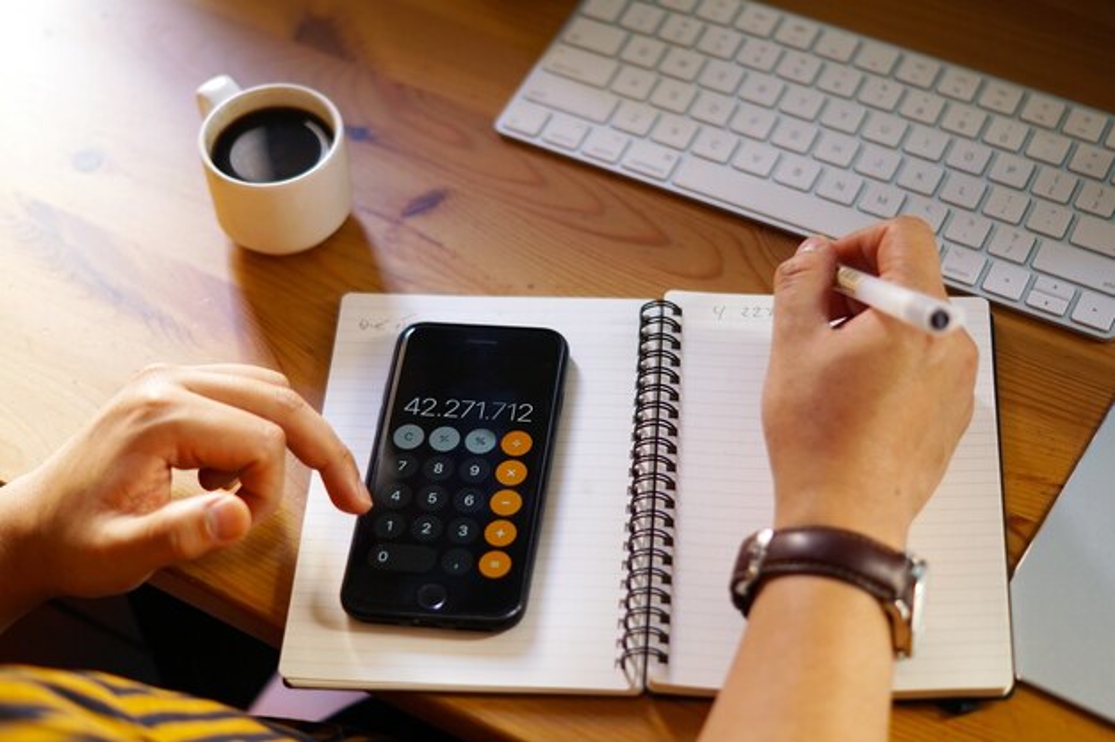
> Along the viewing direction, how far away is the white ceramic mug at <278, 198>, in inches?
32.2
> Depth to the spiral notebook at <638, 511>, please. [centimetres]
76.4
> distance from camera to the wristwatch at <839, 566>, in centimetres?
68.6
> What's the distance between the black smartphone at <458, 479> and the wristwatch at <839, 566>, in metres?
0.165
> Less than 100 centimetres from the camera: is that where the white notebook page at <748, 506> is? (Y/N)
Y
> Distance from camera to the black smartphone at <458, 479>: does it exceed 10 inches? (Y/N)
Y
